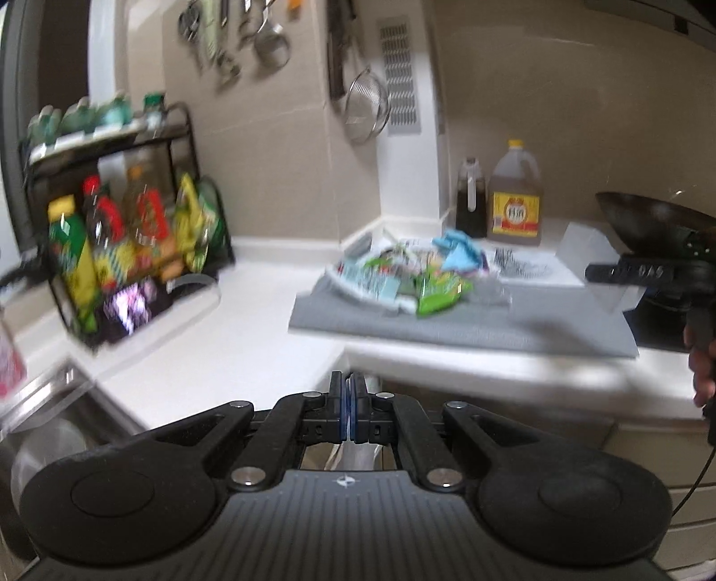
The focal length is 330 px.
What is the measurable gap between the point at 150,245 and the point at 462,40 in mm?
903

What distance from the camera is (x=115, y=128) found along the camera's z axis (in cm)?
47.1

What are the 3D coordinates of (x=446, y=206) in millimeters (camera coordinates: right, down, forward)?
(252, -238, 821)

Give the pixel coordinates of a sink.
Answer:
(45, 429)

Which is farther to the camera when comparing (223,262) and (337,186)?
(223,262)

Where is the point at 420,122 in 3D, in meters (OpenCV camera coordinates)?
(0.164, -0.404, 0.682)

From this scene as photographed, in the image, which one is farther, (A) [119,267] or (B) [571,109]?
(B) [571,109]

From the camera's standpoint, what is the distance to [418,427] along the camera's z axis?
0.265 feet

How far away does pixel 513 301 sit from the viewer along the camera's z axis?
1.583 feet

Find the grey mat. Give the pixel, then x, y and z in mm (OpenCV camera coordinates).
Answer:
(448, 331), at (125, 43, 412)

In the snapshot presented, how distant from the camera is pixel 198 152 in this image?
27.75 inches

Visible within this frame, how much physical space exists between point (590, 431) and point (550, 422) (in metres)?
0.069

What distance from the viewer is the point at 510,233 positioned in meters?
0.734

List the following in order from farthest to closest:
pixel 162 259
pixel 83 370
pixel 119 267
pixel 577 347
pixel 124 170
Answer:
pixel 124 170
pixel 162 259
pixel 119 267
pixel 83 370
pixel 577 347

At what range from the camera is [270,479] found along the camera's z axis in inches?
2.28

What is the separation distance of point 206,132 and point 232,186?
6.13 inches

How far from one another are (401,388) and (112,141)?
0.708m

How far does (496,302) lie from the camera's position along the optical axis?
0.474m

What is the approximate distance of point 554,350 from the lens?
0.362m
